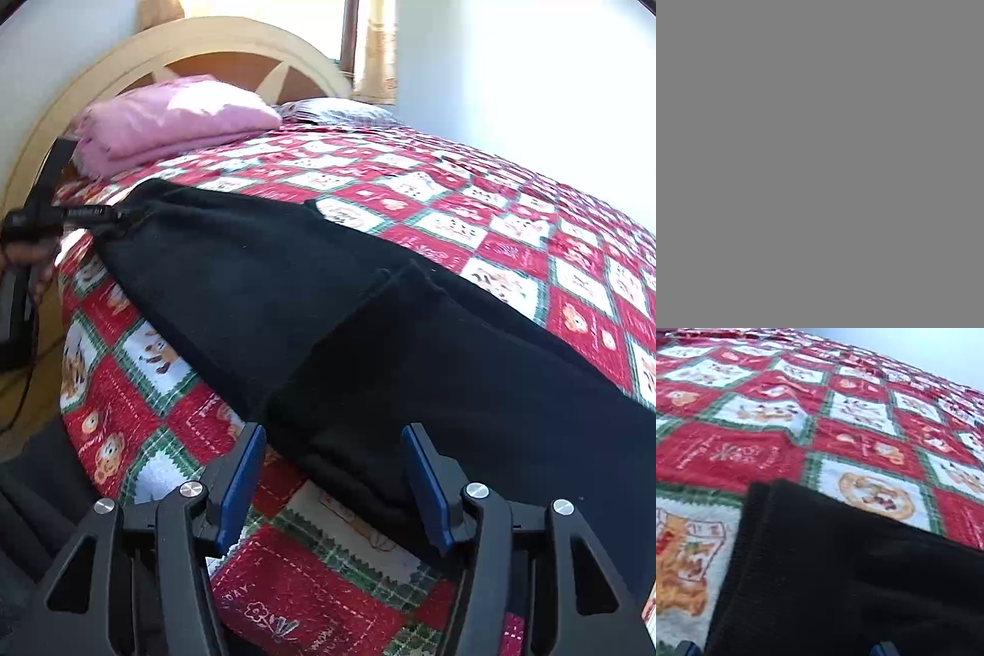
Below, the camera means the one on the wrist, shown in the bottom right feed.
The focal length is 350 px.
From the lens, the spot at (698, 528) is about 15.3 cm away.
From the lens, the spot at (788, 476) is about 20.9 cm away.
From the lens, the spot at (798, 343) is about 89.5 cm away.
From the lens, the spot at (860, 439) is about 31.2 cm away.
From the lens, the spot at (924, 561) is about 14.5 cm away.
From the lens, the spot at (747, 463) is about 21.0 cm away.
